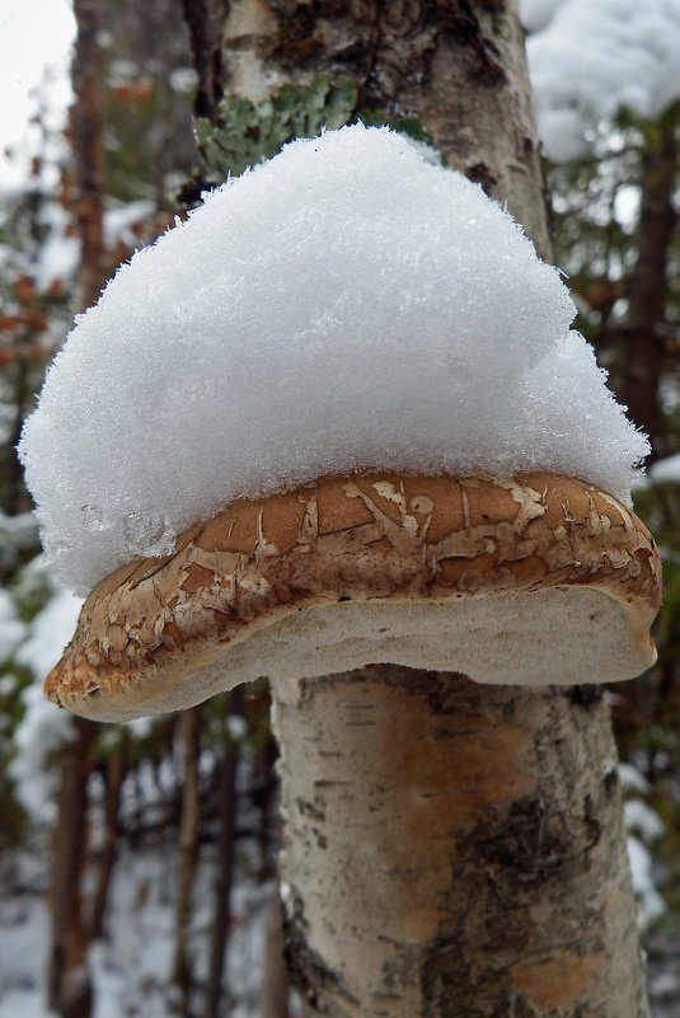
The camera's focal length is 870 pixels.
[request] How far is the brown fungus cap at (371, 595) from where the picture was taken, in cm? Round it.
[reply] 18cm or so.
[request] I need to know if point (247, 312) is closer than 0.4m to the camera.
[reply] Yes
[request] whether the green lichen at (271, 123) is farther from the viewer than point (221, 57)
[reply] No
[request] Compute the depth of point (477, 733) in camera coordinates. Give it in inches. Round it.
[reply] Its depth is about 11in.
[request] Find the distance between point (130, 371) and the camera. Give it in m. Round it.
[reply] 0.21m from the camera.
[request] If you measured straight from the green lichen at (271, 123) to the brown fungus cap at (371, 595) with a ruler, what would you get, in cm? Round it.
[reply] It comes to 17cm.
